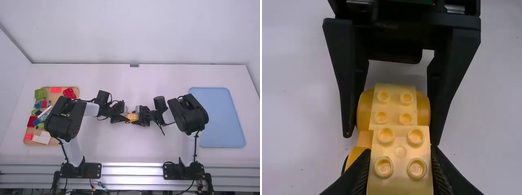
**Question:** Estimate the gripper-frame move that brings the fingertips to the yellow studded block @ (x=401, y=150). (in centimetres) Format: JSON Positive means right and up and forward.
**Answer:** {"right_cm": 0, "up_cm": 1, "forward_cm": -1}

